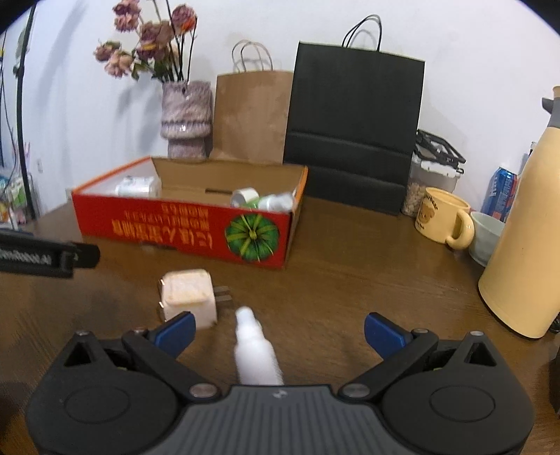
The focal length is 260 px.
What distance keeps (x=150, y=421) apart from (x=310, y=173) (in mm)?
516

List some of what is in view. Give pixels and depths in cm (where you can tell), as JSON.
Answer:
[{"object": "yellow mug", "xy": [442, 218], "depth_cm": 38.4}, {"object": "beige thermos", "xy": [525, 252]}, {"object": "bowl", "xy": [486, 232], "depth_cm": 31.8}, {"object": "small white bottle", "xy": [255, 350], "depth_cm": 16.6}, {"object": "white plug adapter", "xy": [187, 294], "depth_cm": 19.8}, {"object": "red cardboard box", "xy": [182, 228], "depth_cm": 28.4}]

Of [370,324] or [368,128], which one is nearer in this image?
[370,324]

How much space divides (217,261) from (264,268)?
55mm

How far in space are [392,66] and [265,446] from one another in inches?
21.36

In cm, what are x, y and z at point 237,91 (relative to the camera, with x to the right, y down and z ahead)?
(-10.4, -38.4, 52.4)

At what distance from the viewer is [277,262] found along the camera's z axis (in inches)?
11.40

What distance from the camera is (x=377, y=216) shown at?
1.563ft

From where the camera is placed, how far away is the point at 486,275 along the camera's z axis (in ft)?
0.906

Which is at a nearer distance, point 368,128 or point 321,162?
point 368,128

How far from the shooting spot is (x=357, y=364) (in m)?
0.193

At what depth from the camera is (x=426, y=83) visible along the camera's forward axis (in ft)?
1.401

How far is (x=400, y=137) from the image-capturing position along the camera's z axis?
419 mm

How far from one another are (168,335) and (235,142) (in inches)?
22.17

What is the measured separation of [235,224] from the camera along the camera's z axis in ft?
0.888

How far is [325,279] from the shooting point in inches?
11.36

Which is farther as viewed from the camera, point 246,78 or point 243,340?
point 246,78

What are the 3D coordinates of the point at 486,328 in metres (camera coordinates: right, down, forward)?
(0.243, 0.089, 0.226)
